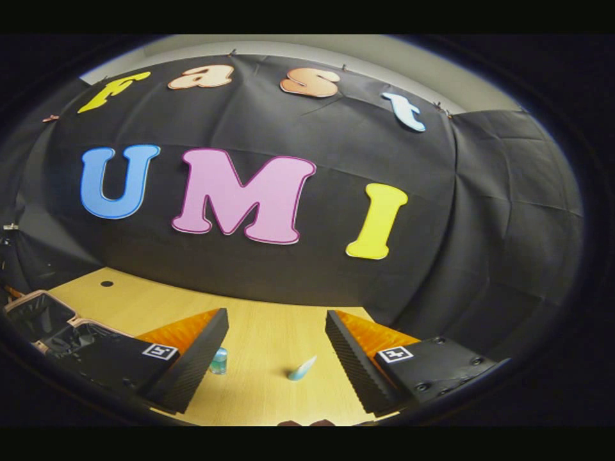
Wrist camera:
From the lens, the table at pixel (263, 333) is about 476 millimetres away.
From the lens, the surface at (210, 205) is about 480 millimetres away.
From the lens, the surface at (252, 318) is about 534 millimetres away.
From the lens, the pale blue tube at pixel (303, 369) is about 288 millimetres away.
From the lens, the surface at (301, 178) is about 516 millimetres away.
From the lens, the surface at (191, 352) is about 62 millimetres away.
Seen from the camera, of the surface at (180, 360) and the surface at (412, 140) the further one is the surface at (412, 140).
